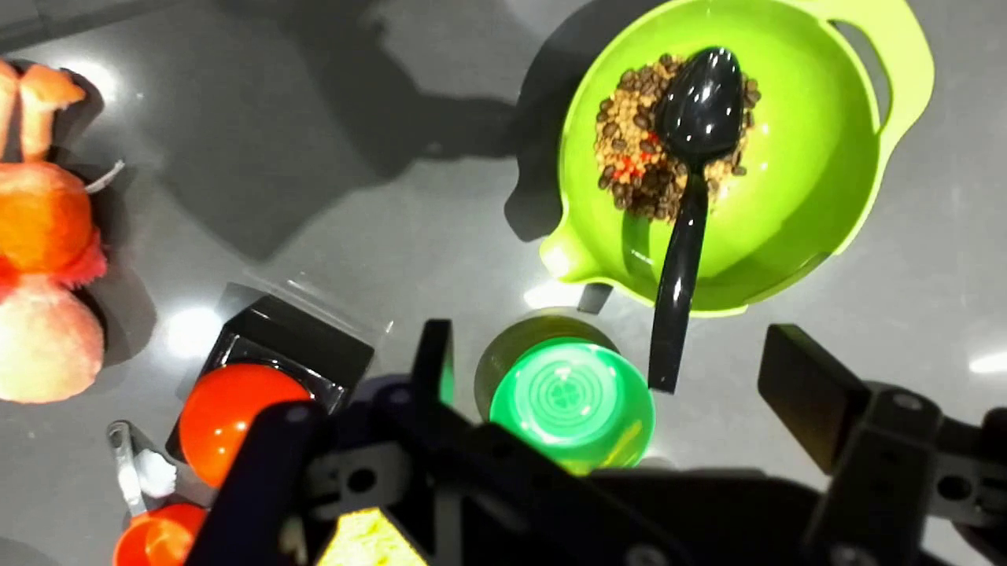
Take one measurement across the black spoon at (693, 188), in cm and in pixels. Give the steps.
Physical size: about 18.5 cm
Opposite edges: (684, 341), (703, 50)
Size in the image = sqrt((703 - 684)^2 + (341 - 50)^2) = 292 px
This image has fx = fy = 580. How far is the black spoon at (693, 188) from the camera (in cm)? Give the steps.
Distance = focal length * physical size / size in the image = 580 * 18.5 / 292 = 36.7 cm
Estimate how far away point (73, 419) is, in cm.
46.6
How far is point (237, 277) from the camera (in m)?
0.438
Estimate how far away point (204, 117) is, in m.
0.410
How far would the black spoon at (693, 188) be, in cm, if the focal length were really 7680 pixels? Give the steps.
Distance = focal length * physical size / size in the image = 7680 * 18.5 / 292 = 486.6 cm
